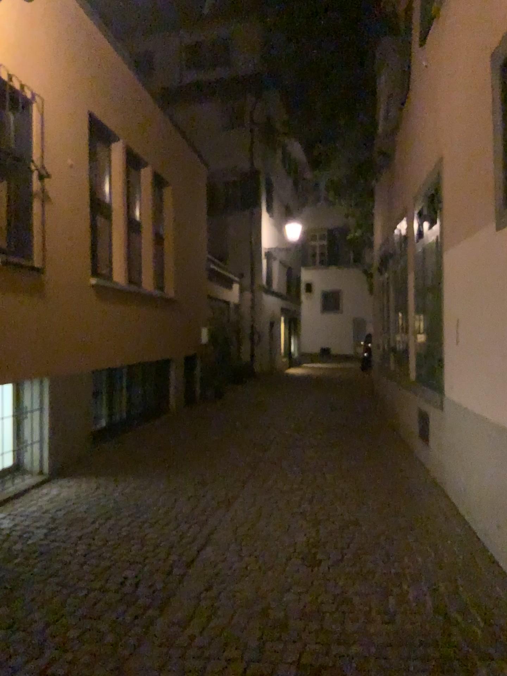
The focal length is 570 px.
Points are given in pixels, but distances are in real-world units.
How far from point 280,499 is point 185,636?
2176 millimetres

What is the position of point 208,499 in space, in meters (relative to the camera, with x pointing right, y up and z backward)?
(-0.38, -1.48, -4.98)

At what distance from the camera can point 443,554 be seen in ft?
12.1

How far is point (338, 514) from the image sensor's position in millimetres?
4492

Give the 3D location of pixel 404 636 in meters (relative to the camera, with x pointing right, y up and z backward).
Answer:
(0.74, -1.49, -2.77)

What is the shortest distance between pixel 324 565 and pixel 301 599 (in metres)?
0.47

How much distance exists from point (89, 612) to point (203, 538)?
1.15 meters

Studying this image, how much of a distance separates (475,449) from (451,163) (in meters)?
2.16

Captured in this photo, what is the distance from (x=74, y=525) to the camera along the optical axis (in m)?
4.28

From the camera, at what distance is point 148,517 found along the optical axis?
451 centimetres

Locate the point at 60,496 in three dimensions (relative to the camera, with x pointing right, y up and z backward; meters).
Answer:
(-1.65, -1.43, -4.90)

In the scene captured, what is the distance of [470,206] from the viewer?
419cm

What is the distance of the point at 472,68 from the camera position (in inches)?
155

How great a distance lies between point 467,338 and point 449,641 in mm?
2328

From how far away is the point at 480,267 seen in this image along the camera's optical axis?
4.12 meters

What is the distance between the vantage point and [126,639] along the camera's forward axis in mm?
2834

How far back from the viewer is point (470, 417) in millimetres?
4320
